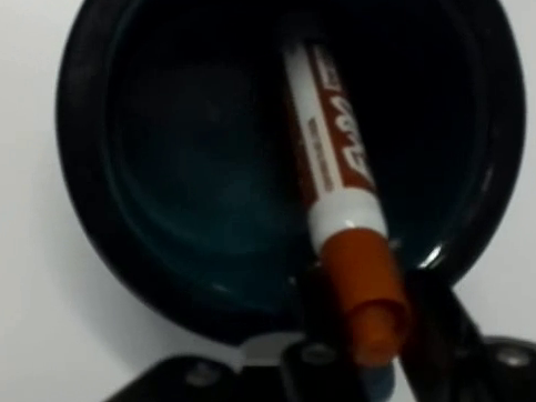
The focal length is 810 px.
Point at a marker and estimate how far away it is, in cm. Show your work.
Pixel: (331, 129)
Edge pixels: (307, 214), (376, 194)
Apparent span = √((376 − 307)² + (214 − 194)²) = 72 px
Actual span ≈ 1.5 cm
Depth = focal length × actual span / apparent span = 810 × 1.5 / 72 = 16.9 cm
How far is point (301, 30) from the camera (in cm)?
20.1
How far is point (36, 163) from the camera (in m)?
0.254
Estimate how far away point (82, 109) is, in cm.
16.1
